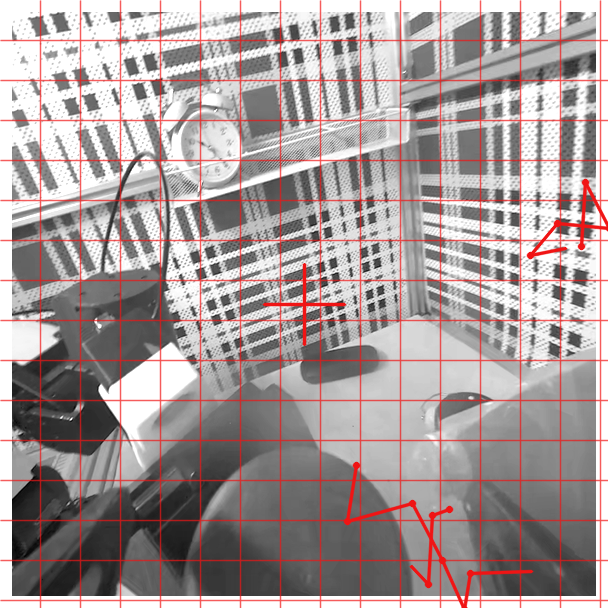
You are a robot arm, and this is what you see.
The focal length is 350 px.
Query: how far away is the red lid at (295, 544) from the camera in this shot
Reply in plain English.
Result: The camera sees the red lid at (295, 544) at a depth of 9.0 centimeters.
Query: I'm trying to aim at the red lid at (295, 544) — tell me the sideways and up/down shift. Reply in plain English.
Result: For the TCP to aim directly at the red lid at (295, 544), the required in-plane correction is 0.0 centimeters left and 0.1 centimeters down.
